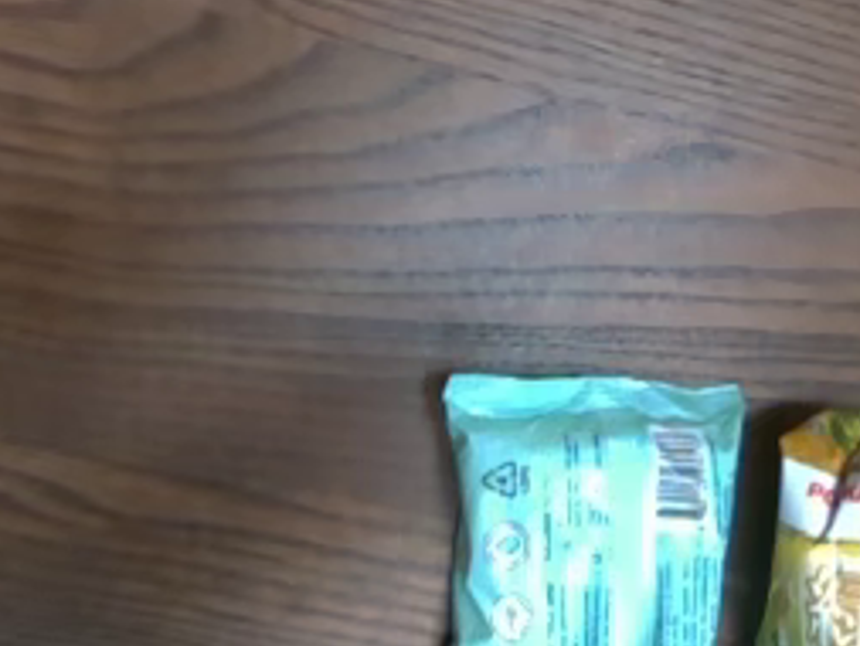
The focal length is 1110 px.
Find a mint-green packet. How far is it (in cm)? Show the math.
Location: (593, 457)
Edges: (453, 613), (711, 633)
Apparent size = √((711 − 453)² + (633 − 613)²) = 259 px
True size ≈ 6.8 cm
Depth = focal length × true size / apparent size = 1110 × 6.8 / 259 = 29.1 cm
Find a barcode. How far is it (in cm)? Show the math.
Location: (684, 460)
Edges: (677, 431), (685, 522)
Apparent size = √((685 − 677)² + (522 − 431)²) = 91 px
True size ≈ 2.4 cm
Depth = focal length × true size / apparent size = 1110 × 2.4 / 91 = 29.3 cm
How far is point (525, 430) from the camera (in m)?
0.290
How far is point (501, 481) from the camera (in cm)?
28.6
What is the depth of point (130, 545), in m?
0.291
